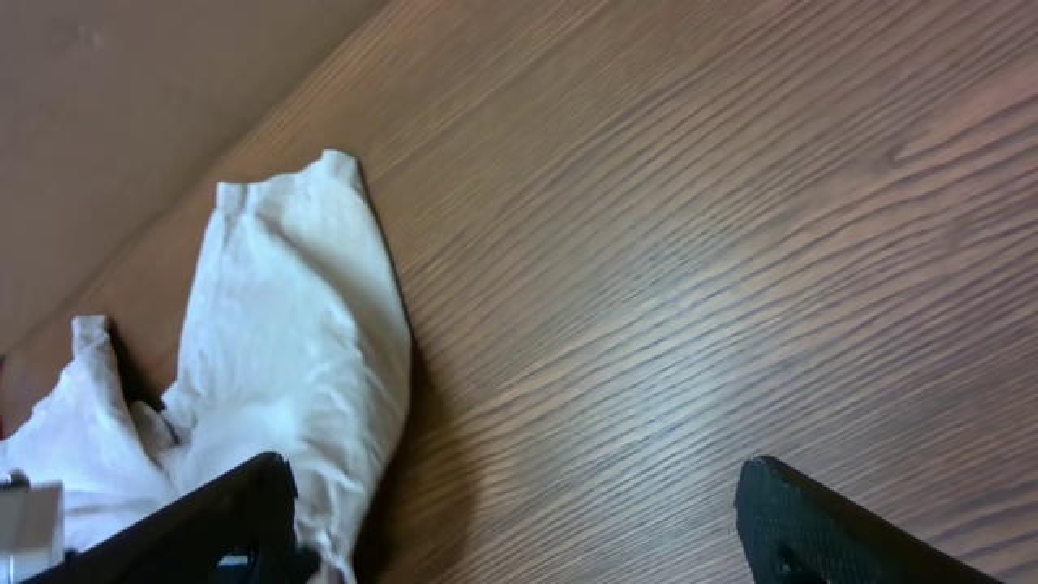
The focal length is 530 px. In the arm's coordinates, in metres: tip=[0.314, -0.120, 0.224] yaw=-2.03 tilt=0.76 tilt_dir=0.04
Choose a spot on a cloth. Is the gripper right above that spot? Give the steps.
Cloth: pixel (279, 338)
Where the gripper would land: (684, 432)
Offset right in the picture ≈ -0.306 m
Offset up in the picture ≈ 0.068 m
Picture right, in the arm's axes = (cos(yaw), sin(yaw)) = (cos(-2.03), sin(-2.03)) = (-0.443, -0.896)
Picture up, in the arm's axes = (-sin(yaw), cos(yaw)) = (0.896, -0.443)
Move = offset right · picture right + offset up · picture up = -0.306 · (-0.443, -0.896) + 0.068 · (0.896, -0.443) = (0.196, 0.244) m
Goal = tip + move = (0.314, -0.120) + (0.196, 0.244) = (0.510, 0.124) m
Distance to move = √(0.196² + 0.244²) = 0.313 m
Lined up (within 0.02 m)? 0.313 ≥ 0.02, so no
